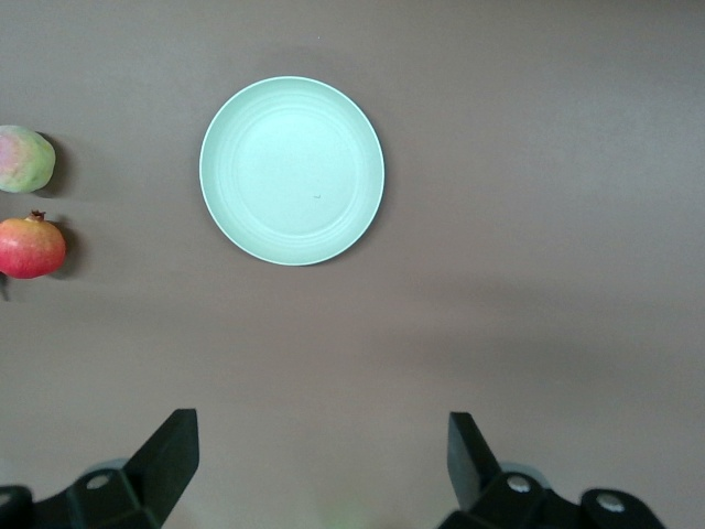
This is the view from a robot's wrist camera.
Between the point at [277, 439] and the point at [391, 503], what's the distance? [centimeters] ~20.5 centimeters
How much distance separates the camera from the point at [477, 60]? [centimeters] ~51.5 centimeters
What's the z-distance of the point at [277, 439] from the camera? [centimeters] ~63.2 centimeters
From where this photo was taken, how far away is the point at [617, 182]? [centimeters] ~54.4 centimeters
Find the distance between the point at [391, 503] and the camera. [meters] ~0.654 meters
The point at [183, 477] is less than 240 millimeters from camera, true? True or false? true
